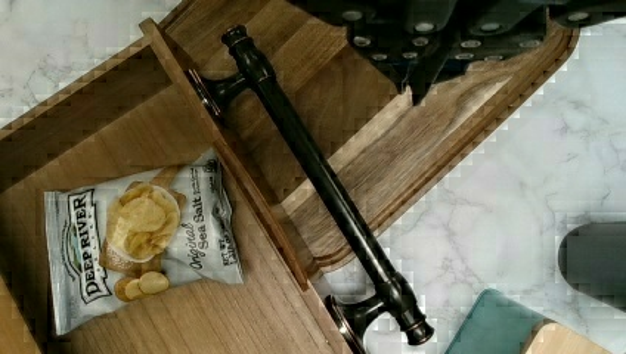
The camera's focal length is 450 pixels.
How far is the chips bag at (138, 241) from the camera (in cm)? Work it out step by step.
Actual size ≈ 16.0 cm
Endpoints: (50, 264), (229, 219)
Apparent size = √((229 − 50)² + (264 − 219)²) = 185 px
Depth = focal length × actual size ÷ apparent size = 450 × 16.0 ÷ 185 = 38.9 cm
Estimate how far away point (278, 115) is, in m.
0.393
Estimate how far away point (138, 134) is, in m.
0.470
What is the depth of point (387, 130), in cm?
45.8
